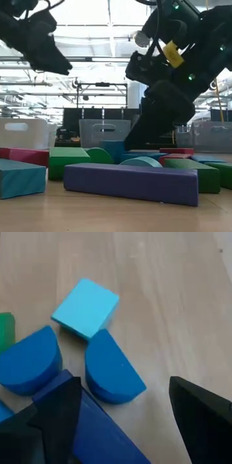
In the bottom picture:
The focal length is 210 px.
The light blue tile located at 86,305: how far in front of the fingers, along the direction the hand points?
3.7 cm ahead.

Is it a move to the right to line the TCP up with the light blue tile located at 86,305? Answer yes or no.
No.

